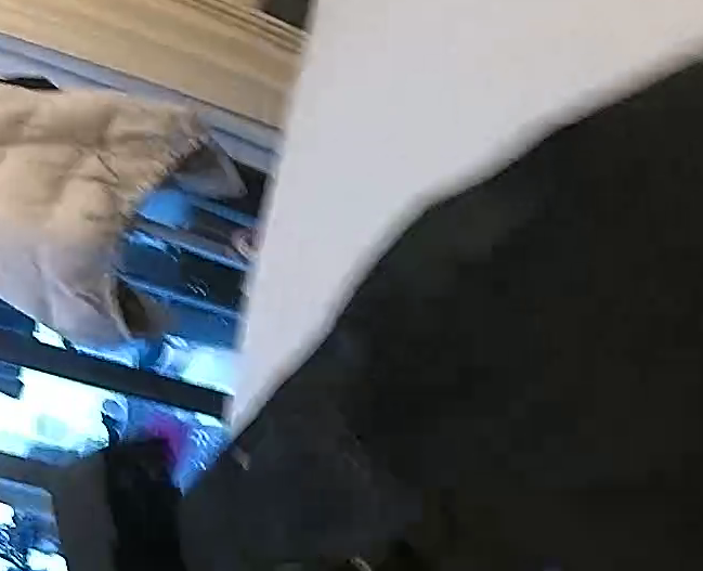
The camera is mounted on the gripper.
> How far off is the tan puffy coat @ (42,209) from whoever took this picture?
Roughly 116.3 cm
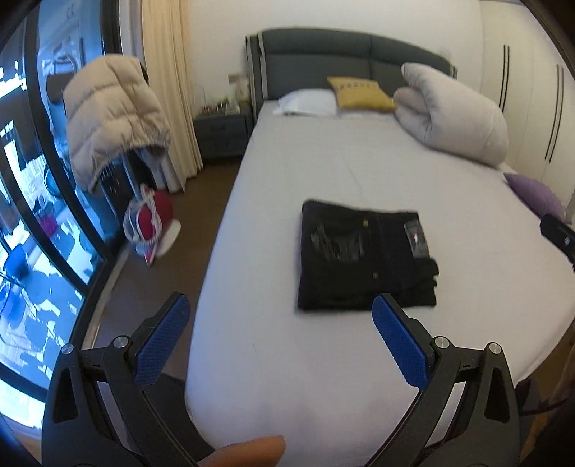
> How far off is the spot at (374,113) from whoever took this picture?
Roughly 107.3 cm
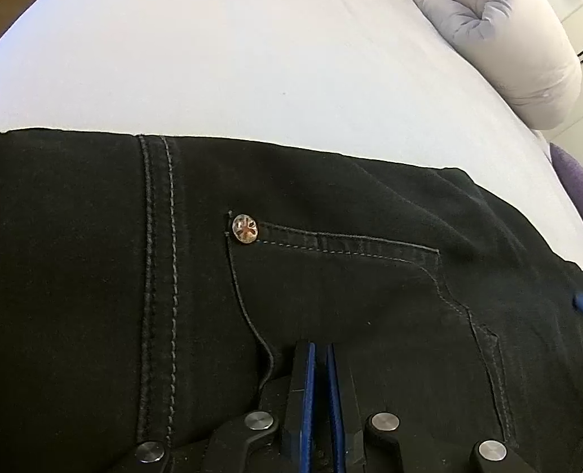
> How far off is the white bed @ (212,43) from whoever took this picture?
Roughly 22.9 cm
